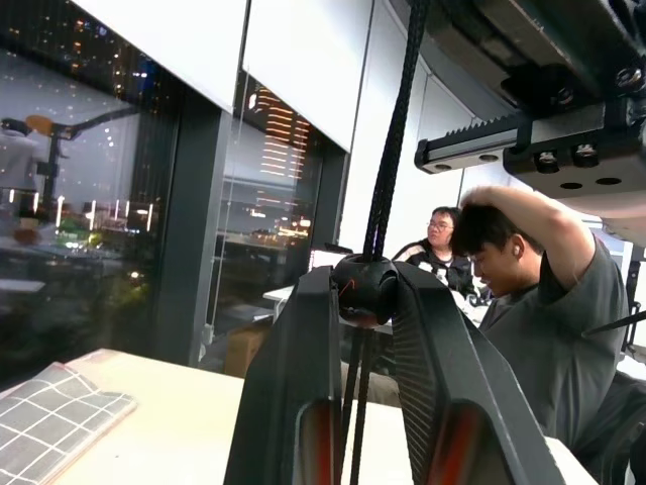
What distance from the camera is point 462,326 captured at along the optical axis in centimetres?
7.2

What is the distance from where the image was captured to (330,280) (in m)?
0.095

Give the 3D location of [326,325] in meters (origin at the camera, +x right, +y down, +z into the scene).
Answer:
(0.001, 0.015, 0.072)

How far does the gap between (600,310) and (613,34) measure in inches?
33.05

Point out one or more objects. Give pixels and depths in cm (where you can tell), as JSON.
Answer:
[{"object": "round black cord stopper", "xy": [365, 304]}, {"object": "person", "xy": [525, 274], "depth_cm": 89.7}]

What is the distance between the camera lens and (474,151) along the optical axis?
0.129 metres

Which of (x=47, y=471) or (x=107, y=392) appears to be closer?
(x=47, y=471)

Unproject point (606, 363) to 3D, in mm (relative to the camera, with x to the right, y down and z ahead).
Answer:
(562, 237, 773)

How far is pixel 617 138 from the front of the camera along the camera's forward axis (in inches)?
3.73

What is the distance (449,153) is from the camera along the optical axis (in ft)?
0.446

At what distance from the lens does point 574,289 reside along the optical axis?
761 millimetres

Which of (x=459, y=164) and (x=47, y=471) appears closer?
(x=459, y=164)

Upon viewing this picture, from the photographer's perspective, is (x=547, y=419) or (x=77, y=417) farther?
(x=547, y=419)

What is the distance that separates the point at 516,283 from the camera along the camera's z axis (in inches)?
35.77

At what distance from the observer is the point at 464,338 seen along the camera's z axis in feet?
0.225

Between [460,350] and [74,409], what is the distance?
51.9 centimetres

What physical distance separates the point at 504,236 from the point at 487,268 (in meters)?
0.084

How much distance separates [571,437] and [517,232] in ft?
1.366
